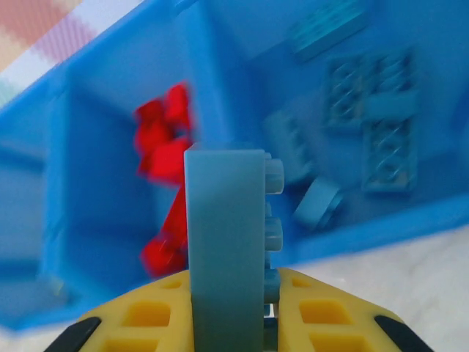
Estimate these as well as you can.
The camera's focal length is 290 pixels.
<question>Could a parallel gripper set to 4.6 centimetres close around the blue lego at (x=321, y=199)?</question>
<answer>yep</answer>
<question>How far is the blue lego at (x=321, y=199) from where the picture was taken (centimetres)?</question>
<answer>21.2 centimetres, roughly.</answer>
